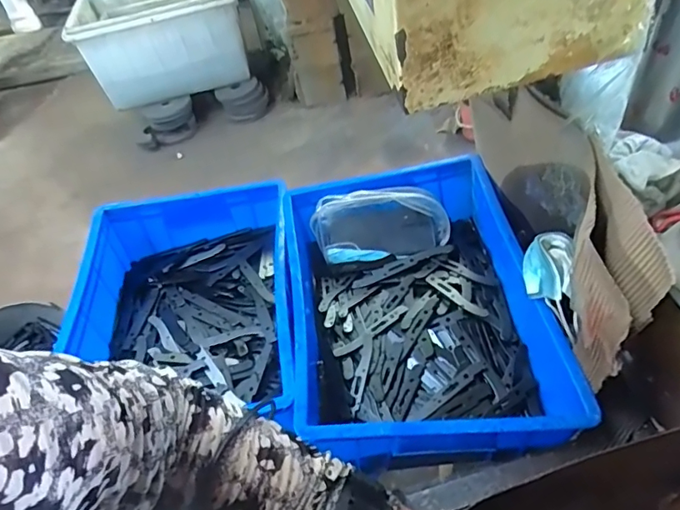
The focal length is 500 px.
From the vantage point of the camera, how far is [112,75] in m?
2.19

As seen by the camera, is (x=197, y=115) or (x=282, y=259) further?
(x=197, y=115)

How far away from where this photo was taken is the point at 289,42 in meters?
2.25

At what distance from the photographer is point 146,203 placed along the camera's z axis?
780mm

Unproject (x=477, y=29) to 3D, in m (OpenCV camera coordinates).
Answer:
(0.098, -0.161, 0.356)

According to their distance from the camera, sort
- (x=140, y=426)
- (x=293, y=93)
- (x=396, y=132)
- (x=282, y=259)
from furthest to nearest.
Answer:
1. (x=293, y=93)
2. (x=396, y=132)
3. (x=282, y=259)
4. (x=140, y=426)

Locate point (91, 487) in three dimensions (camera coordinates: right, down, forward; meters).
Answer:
(-0.113, 0.106, 0.225)

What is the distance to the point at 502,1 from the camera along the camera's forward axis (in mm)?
344

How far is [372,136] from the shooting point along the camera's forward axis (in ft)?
6.92

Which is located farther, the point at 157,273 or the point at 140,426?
the point at 157,273

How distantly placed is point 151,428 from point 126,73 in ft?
7.33

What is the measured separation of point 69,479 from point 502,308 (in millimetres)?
560

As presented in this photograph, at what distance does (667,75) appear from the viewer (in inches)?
18.64

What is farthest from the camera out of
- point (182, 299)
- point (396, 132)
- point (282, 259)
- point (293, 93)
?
point (293, 93)

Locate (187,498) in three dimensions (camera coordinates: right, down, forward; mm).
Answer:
(-90, 144, 293)

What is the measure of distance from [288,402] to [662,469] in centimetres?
34.0

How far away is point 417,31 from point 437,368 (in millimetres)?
426

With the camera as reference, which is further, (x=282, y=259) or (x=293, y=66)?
(x=293, y=66)

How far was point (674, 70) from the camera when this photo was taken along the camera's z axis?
46.7cm

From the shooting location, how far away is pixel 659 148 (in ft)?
1.45

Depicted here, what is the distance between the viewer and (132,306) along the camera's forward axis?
77.2 cm

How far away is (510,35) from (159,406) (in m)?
0.35

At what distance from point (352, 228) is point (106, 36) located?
1.69 metres
